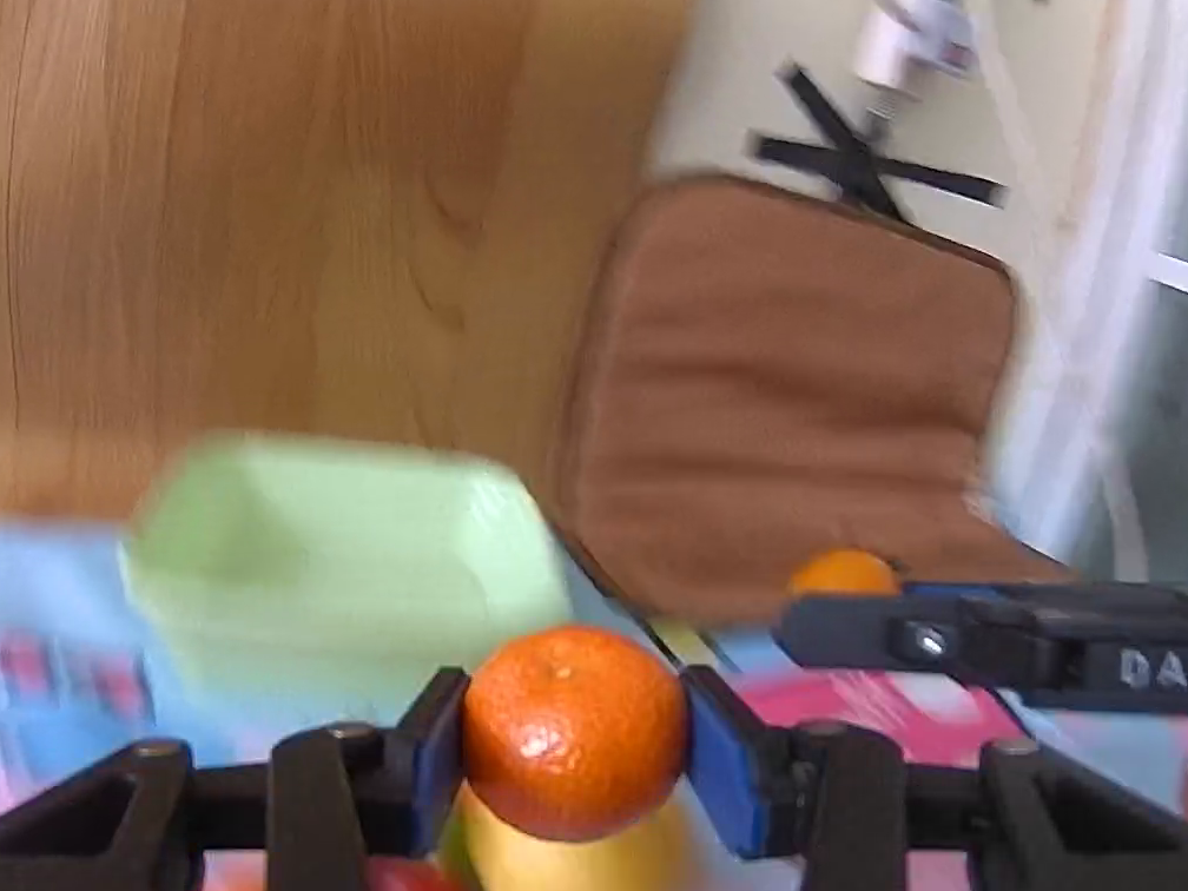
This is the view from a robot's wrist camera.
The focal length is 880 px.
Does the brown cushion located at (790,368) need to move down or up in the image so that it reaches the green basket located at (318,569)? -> down
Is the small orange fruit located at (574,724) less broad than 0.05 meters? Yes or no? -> yes
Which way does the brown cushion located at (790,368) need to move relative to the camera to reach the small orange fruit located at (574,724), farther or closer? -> closer
